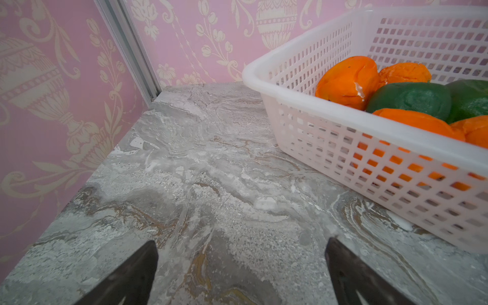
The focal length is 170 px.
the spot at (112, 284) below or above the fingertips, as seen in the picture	below
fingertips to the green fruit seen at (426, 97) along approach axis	5 inches
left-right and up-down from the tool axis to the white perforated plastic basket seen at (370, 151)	right: 4 inches / up: 1 inch
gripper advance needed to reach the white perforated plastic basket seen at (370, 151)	2 inches
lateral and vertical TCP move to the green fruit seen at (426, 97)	right: 7 inches / up: 2 inches
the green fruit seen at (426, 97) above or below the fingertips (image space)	above
